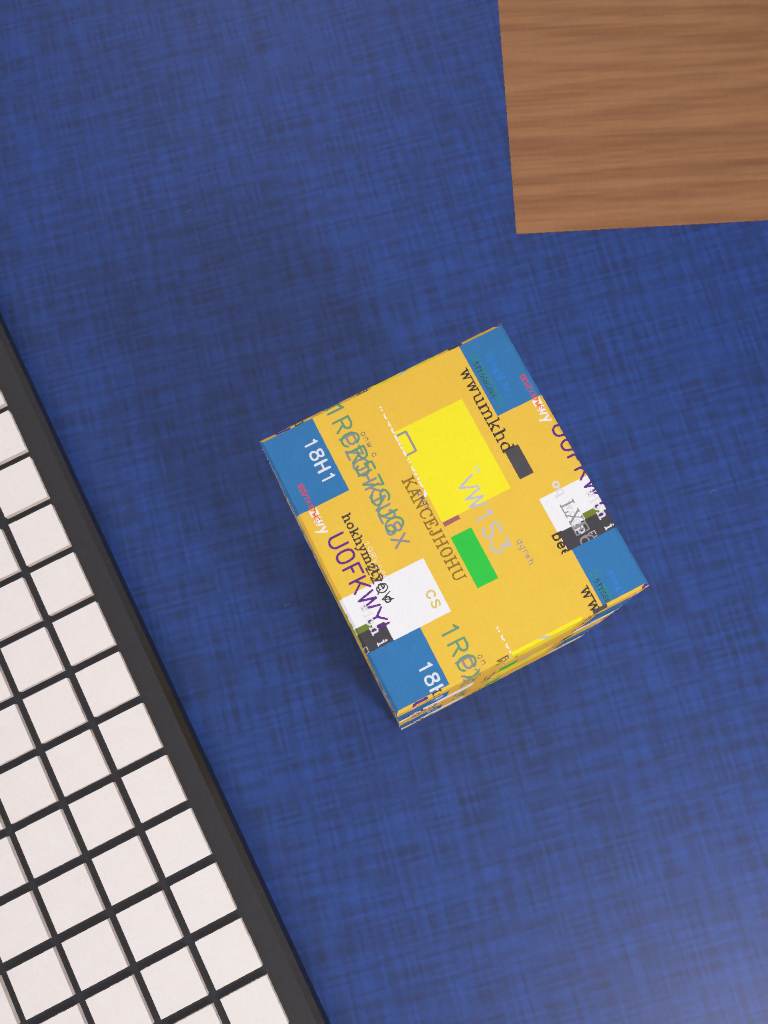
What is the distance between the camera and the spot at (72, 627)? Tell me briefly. It's roughly 385 mm from the lens.
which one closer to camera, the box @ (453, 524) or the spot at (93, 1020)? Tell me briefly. Pretty sure it's the box @ (453, 524).
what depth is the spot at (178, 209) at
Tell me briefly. Maybe 436 mm.
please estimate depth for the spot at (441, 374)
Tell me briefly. Somewhere near 291 mm.
